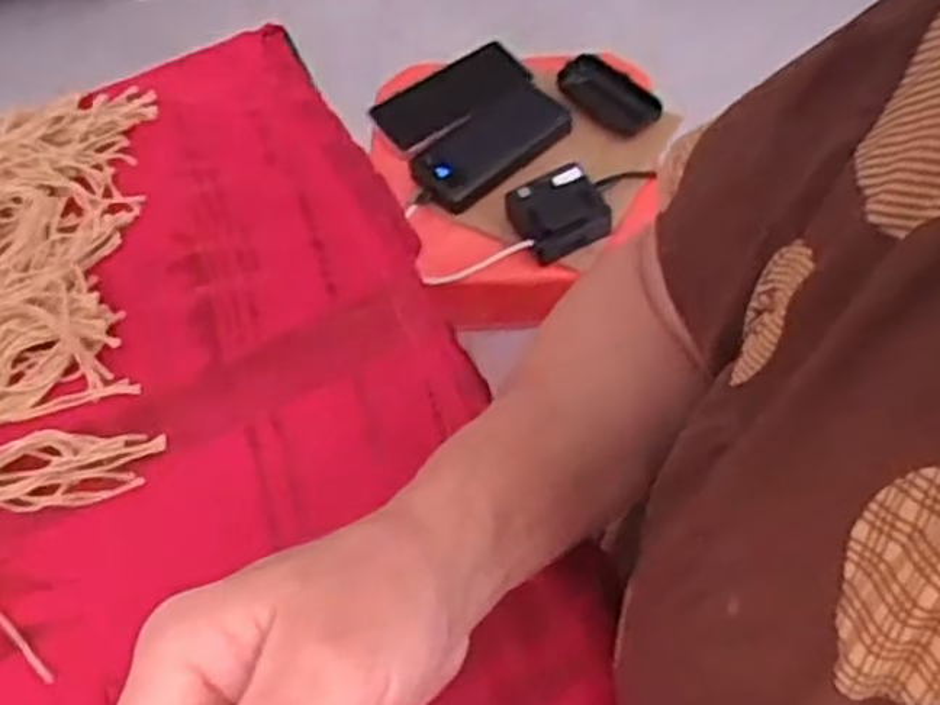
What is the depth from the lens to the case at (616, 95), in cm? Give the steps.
Edge pixels: (565, 63), (650, 125)
Actual size across the line of sight: about 10.4 cm
Apparent size = sqrt((650 - 565)^2 + (125 - 63)^2) = 105 px
Focal length: about 970 px
Distance = focal length * actual size / apparent size = 970 * 10.4 / 105 = 96.1 cm
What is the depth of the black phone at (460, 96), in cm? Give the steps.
Edge pixels: (382, 132), (516, 58)
Actual size across the line of sight: about 15.6 cm
Apparent size = sqrt((516 - 382)^2 + (132 - 58)^2) = 153 px
Distance = focal length * actual size / apparent size = 970 * 15.6 / 153 = 98.9 cm
